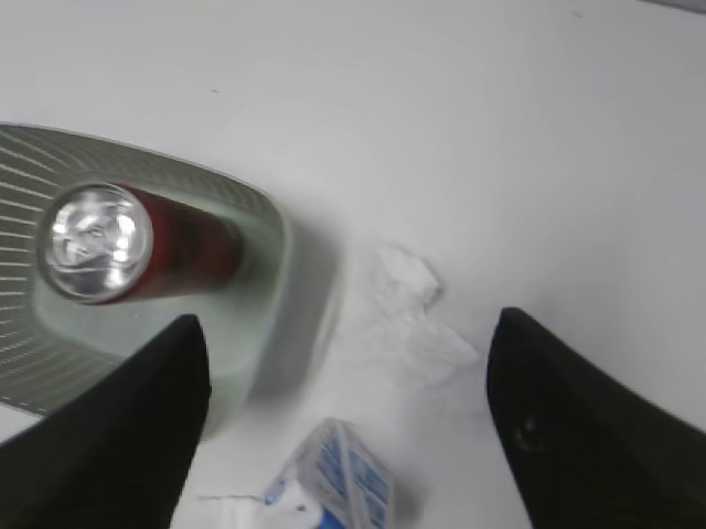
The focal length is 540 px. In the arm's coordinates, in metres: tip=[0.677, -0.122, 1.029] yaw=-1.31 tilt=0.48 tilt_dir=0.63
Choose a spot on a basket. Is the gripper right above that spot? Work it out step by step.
Basket: pixel (271, 237)
Going straight down, the gripper lands at: (411, 290)
Error right in the image ≈ -0.094 m
Error up in the image ≈ 0.035 m
Image right, in the arm's axes = (cos(yaw), sin(yaw)) = (cos(-1.31), sin(-1.31)) = (0.258, -0.966)
Image up, in the arm's axes = (-sin(yaw), cos(yaw)) = (0.966, 0.258)
Move = error right × image right + error up × image up = -0.094 × (0.258, -0.966) + 0.035 × (0.966, 0.258) = (0.010, 0.100) m
Target = tip + move = (0.677, -0.122) + (0.010, 0.100) = (0.687, -0.022) m
Length of the move = √(0.010² + 0.100²) = 0.100 m
Lined up (within 0.02 m)? 0.100 ≥ 0.02, so no
